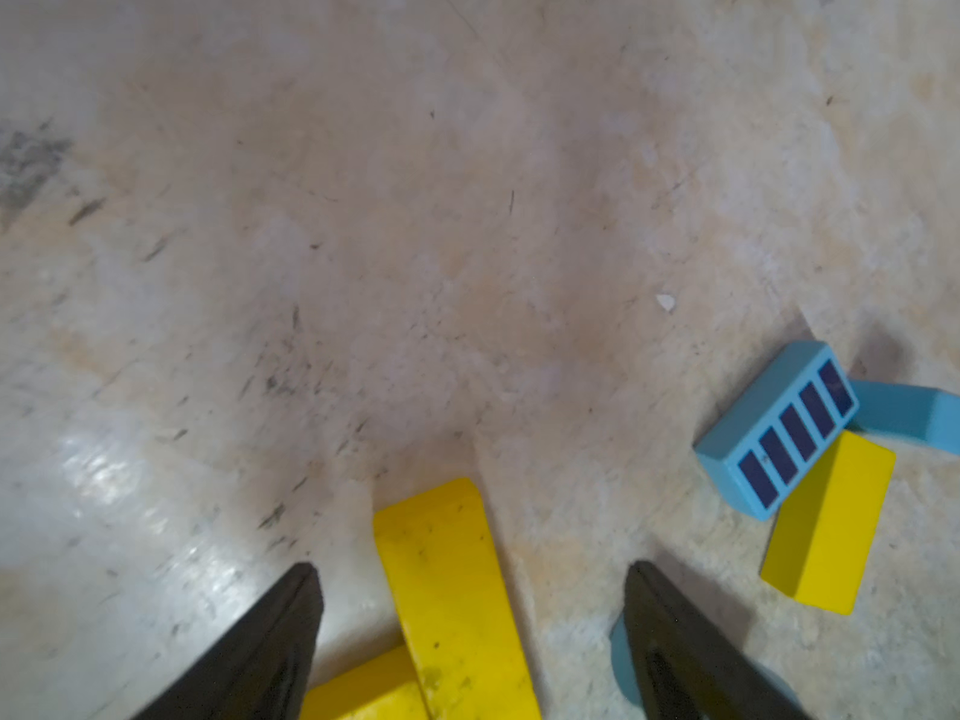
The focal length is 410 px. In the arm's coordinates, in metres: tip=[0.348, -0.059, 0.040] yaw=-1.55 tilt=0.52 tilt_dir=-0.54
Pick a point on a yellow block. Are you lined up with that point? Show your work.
Yellow block: pixel (444, 534)
Where the gripper would land: (453, 550)
Offset right in the picture ≈ -0.002 m
Offset up in the picture ≈ 0.005 m
Picture right, in the arm's axes = (cos(yaw), sin(yaw)) = (cos(-1.55), sin(-1.55)) = (0.021, -1.000)
Picture up, in the arm's axes = (-sin(yaw), cos(yaw)) = (1.000, 0.021)
Move = offset right · picture right + offset up · picture up = -0.002 · (0.021, -1.000) + 0.005 · (1.000, 0.021) = (0.005, 0.002) m
Target = tip + move = (0.348, -0.059) + (0.005, 0.002) = (0.353, -0.057) m
Length of the move = √(0.005² + 0.002²) = 0.005 m
Lined up (within 0.02 m)? 0.005 < 0.02, so yes
